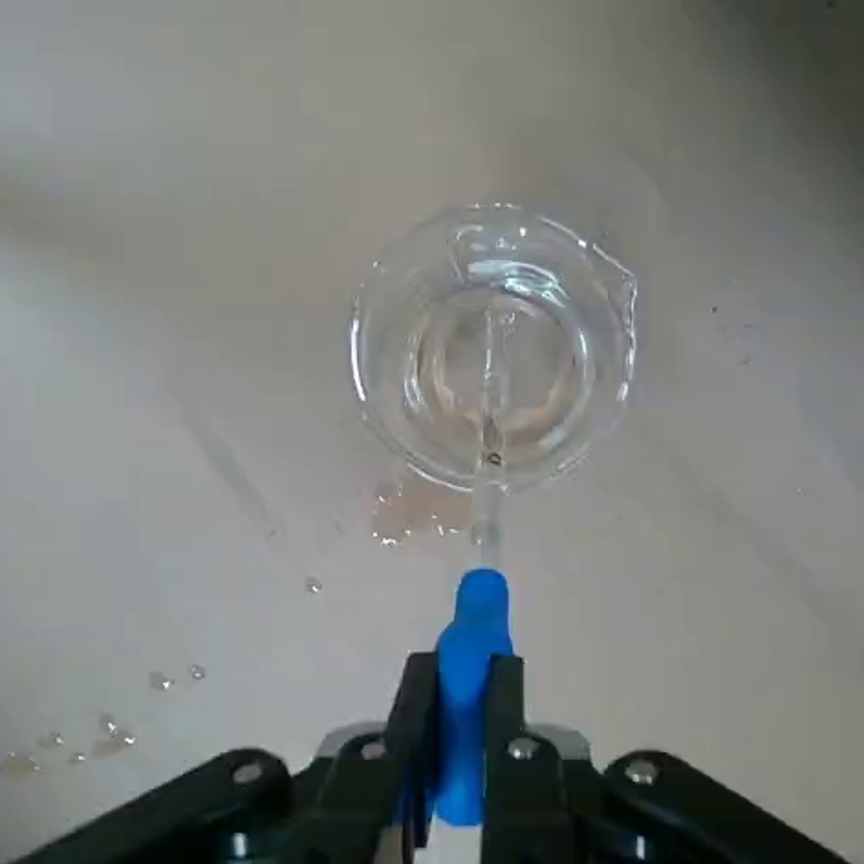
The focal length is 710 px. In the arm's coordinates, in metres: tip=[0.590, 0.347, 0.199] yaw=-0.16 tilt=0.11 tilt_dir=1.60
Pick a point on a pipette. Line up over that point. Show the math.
Pipette: at (473, 632)
Where the gripper would land: (499, 547)
Gap right in the picture ≈ 0.001 m
Gap up in the picture ≈ 0.013 m (measured parallel to the ground, though from here the point appears below the landing spot)
Picture right, in the arm's axes = (cos(yaw), sin(yaw)) = (cos(-0.16), sin(-0.16)) = (0.987, -0.159)
Picture up, in the arm's axes = (-sin(yaw), cos(yaw)) = (0.159, 0.987)
Move = gap right × picture right + gap up × picture up = 0.001 × (0.987, -0.159) + 0.013 × (0.159, 0.987) = (0.003, 0.013) m
Goal = tip + move = (0.590, 0.347) + (0.003, 0.013) = (0.593, 0.360) m
Distance to move = √(0.003² + 0.013²) = 0.013 m
Lined up to begin with (within 0.02 m)? 0.013 < 0.02, so yes
